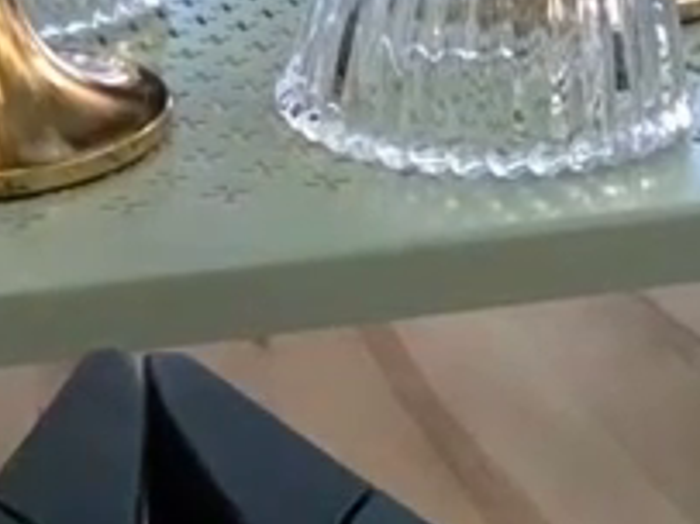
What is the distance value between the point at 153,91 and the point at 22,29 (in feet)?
0.086

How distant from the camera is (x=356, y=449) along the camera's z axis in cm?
36.6

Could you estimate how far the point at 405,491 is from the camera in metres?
0.350

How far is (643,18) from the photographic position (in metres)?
0.186

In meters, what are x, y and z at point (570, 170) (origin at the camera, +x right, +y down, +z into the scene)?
(0.032, -0.014, 0.182)

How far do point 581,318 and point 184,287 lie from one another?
0.310 m

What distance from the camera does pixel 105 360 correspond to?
0.102 m

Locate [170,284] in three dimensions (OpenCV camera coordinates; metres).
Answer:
(-0.025, 0.003, 0.153)

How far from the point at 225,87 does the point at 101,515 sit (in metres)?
0.154

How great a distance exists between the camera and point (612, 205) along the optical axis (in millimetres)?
174

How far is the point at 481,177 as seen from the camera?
0.181m

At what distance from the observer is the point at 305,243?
0.533 feet

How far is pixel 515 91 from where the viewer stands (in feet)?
0.586

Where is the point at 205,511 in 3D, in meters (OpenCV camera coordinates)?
(-0.010, 0.018, 0.081)

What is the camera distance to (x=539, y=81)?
17.9 centimetres

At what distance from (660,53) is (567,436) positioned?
0.209 m
